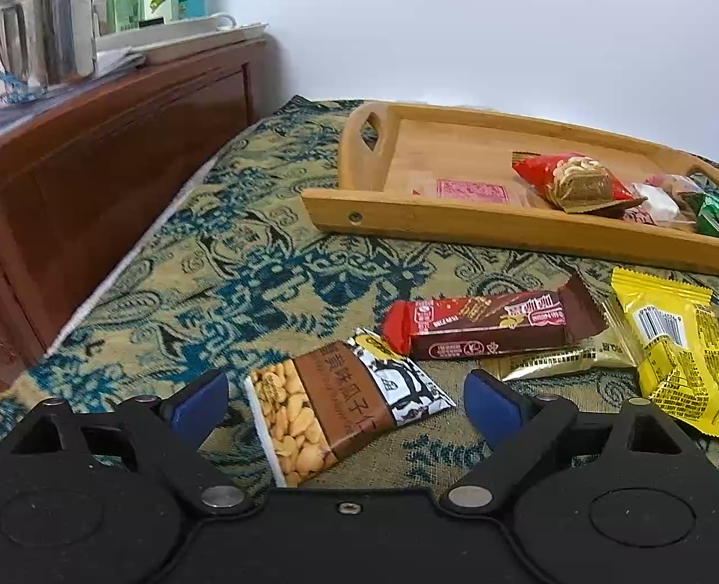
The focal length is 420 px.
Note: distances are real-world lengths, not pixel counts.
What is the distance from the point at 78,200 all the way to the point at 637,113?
756 millimetres

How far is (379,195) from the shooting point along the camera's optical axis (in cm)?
23.3

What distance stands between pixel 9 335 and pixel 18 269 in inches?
4.02

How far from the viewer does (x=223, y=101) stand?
45.2 centimetres

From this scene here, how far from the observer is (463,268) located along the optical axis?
0.225 metres

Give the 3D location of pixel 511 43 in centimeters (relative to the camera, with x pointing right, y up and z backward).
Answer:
(22.9, 36.7, -52.2)

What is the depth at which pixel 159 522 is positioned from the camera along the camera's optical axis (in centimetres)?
5.1

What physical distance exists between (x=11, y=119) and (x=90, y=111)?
0.200 ft

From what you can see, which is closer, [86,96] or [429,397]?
[429,397]

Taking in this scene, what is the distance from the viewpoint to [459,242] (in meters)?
0.243

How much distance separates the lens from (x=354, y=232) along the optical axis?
24.9cm

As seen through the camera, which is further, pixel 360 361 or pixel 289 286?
pixel 289 286

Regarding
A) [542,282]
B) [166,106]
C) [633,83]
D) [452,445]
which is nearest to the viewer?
[452,445]

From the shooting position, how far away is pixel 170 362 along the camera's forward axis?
0.598 feet

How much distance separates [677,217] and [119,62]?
479 millimetres

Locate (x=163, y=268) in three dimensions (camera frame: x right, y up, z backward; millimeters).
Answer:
(-122, 14, -244)

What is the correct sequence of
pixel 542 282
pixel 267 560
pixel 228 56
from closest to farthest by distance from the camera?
1. pixel 267 560
2. pixel 542 282
3. pixel 228 56

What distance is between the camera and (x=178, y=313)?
20.8cm

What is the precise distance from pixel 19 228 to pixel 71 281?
0.065 metres

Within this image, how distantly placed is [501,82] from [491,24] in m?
0.093

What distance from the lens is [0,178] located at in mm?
168

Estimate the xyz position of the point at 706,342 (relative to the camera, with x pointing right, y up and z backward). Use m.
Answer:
(0.167, -0.027, -0.151)
